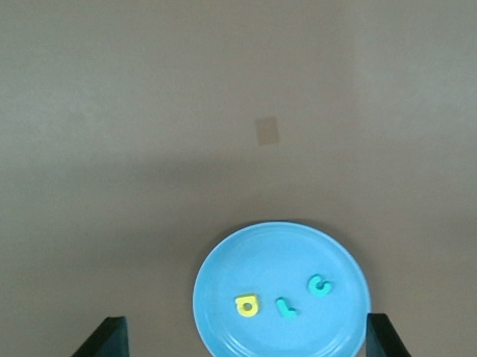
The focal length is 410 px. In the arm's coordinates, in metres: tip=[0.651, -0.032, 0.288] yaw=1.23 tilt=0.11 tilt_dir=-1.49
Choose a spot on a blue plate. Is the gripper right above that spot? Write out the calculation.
Blue plate: pixel (282, 305)
Going straight down, the gripper lands at: (292, 192)
Offset right in the image ~ -0.012 m
Offset up in the image ~ -0.131 m
Image right, in the arm's axes = (cos(yaw), sin(yaw)) = (cos(1.23), sin(1.23)) = (0.334, 0.942)
Image up, in the arm's axes = (-sin(yaw), cos(yaw)) = (-0.942, 0.334)
Move = offset right * image right + offset up * image up = -0.012 * (0.334, 0.942) + (-0.131) * (-0.942, 0.334) = (0.119, -0.055) m
Target = tip + move = (0.651, -0.032) + (0.119, -0.055) = (0.770, -0.087) m
Length of the move = sqrt(0.119**2 + (-0.055)**2) = 0.131 m
Lined up (within 0.02 m)? 0.131 >= 0.02, so no
